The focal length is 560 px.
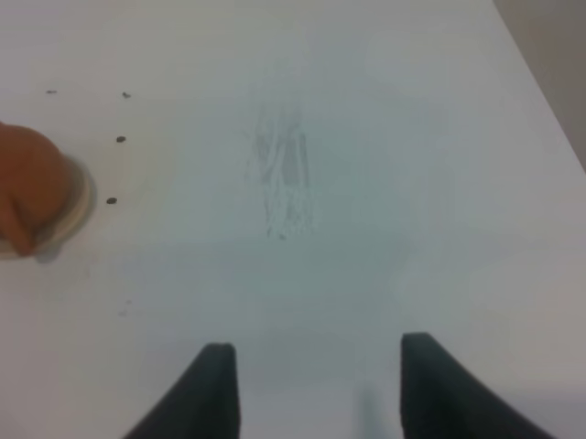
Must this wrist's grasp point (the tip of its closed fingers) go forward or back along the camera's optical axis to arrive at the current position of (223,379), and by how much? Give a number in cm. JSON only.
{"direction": "back", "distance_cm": 2.0}

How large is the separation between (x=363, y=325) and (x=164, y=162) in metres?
0.221

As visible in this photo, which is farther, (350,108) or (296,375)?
(350,108)

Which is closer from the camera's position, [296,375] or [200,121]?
[296,375]

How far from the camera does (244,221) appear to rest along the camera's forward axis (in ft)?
1.466

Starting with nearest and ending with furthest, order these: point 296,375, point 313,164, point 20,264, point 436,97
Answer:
point 296,375 < point 20,264 < point 313,164 < point 436,97

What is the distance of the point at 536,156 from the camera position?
0.501 m

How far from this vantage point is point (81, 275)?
0.412m

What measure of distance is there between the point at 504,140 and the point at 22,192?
1.320 feet

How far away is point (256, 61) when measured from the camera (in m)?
0.569

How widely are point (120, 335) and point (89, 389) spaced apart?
40mm

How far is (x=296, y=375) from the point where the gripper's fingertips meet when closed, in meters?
0.261

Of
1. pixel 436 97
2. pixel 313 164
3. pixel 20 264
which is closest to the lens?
pixel 20 264

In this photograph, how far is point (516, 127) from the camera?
52.3cm

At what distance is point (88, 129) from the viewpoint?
1.645ft

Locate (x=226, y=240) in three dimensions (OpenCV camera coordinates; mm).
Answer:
(-54, 15, 435)

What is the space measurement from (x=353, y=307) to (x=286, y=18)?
0.360 metres

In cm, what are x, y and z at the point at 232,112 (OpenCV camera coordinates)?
(-5.9, -10.2, 52.3)

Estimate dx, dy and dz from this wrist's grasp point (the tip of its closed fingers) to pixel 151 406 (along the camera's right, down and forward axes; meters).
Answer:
(-0.094, 0.088, 0.237)

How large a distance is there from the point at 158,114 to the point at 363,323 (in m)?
0.273

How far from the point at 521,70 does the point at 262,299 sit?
37.2cm

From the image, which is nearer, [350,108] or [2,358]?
[2,358]

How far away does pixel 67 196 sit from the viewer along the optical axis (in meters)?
0.435

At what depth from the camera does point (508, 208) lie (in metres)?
0.463

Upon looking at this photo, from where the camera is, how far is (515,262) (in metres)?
0.431

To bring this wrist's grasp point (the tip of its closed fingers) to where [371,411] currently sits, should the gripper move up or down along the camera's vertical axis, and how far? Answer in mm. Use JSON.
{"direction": "down", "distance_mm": 92}

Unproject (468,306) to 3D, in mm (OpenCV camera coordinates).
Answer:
(125, 62, 407)
